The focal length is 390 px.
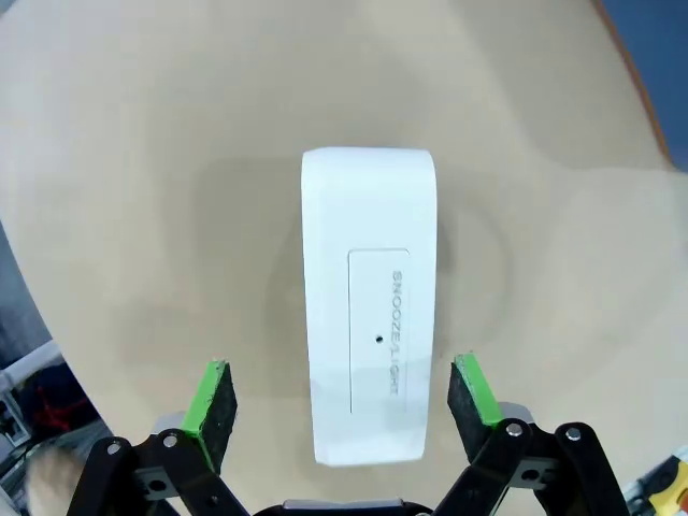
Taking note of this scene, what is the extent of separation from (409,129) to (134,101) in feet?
0.513

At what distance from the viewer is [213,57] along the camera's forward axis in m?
0.184

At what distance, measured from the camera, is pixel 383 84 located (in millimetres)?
184

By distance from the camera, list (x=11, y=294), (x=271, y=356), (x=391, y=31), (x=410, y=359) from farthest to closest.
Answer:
(x=11, y=294), (x=271, y=356), (x=391, y=31), (x=410, y=359)

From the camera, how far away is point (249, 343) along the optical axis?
219mm

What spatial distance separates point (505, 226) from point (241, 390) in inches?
7.17

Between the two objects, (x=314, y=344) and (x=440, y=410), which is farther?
(x=440, y=410)

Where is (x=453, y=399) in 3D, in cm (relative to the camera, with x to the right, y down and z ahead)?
(4.2, 5.2, 14.1)

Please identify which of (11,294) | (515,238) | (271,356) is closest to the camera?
(515,238)

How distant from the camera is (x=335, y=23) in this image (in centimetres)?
17.8

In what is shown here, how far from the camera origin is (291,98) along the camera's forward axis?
188 millimetres

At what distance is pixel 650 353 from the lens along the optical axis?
210mm

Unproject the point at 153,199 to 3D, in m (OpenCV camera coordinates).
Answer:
(-0.108, -0.037, 0.203)

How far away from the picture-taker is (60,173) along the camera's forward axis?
0.201 metres

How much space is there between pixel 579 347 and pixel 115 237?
295 mm

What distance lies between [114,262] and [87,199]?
0.044 metres

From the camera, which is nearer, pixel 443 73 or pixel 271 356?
pixel 443 73

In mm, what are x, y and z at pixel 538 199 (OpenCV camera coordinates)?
(106, -35, 193)

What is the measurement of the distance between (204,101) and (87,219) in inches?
4.17

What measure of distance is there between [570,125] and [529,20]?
0.064 m

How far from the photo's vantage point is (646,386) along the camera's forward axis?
0.706 feet

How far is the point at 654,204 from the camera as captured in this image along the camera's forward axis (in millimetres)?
188

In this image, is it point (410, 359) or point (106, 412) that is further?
point (106, 412)
